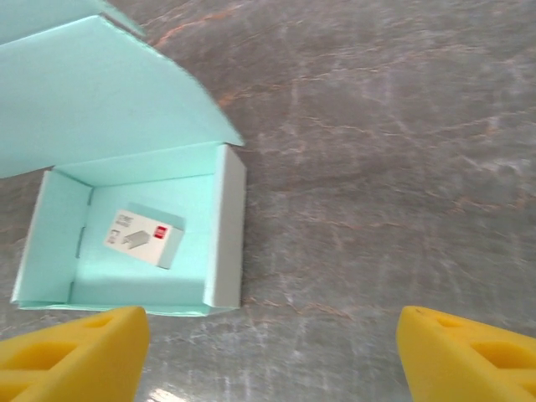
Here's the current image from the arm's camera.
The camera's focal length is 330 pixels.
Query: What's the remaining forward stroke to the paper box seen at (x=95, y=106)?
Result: approximately 111 mm
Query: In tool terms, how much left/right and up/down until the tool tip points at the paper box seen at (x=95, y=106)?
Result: left 95 mm, then up 40 mm
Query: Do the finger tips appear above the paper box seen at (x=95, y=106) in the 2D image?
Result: no
